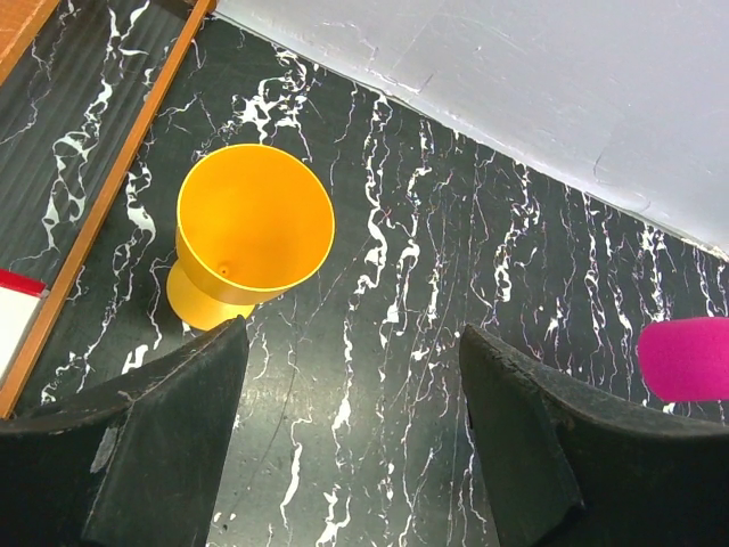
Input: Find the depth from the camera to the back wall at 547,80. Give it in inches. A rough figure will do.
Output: 20
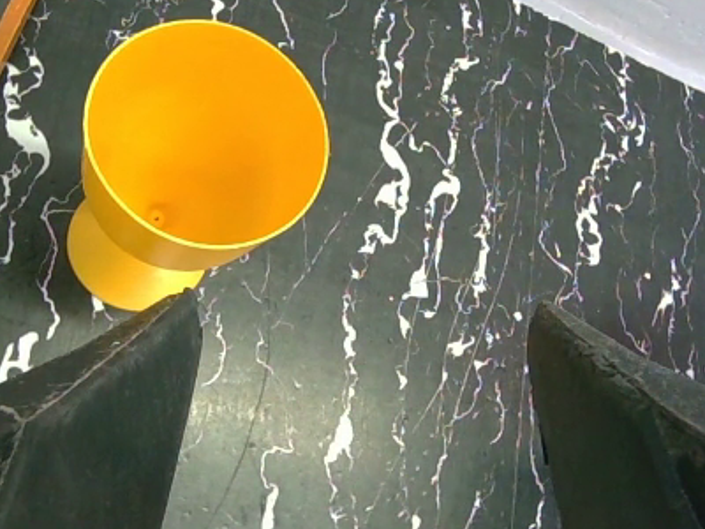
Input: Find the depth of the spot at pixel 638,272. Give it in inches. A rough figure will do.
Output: 21
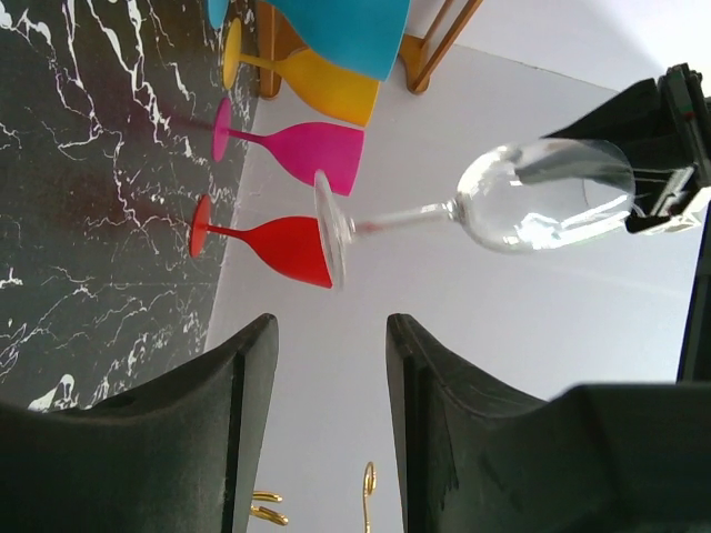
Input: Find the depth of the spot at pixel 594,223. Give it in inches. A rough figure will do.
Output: 9
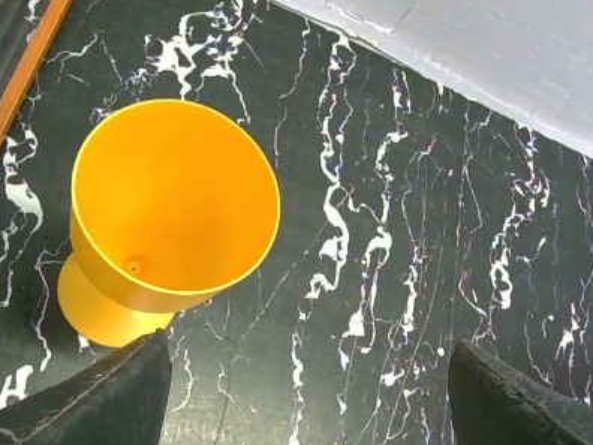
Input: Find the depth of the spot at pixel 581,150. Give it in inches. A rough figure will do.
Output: 25
